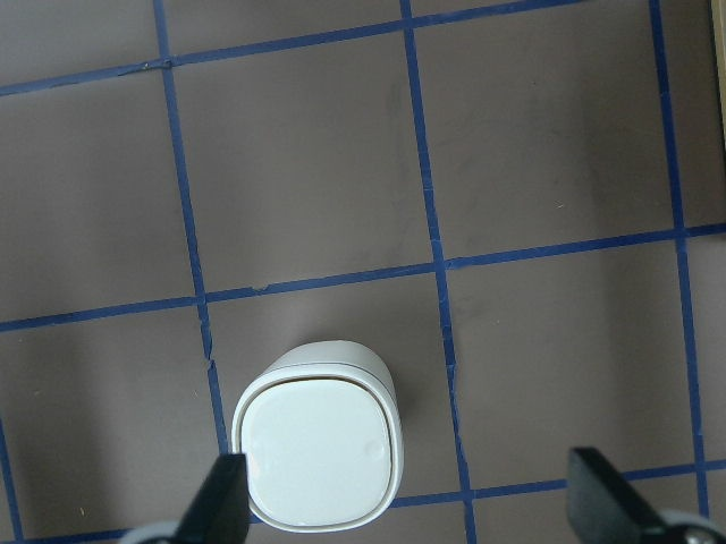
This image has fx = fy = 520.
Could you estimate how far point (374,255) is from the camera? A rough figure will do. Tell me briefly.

The camera is 0.52 m from point (374,255).

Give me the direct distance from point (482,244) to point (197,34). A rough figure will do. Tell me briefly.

Close to 0.35 m.

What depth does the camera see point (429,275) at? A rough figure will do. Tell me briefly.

0.52 m, roughly.

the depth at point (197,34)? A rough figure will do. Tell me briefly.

0.51 m from the camera.

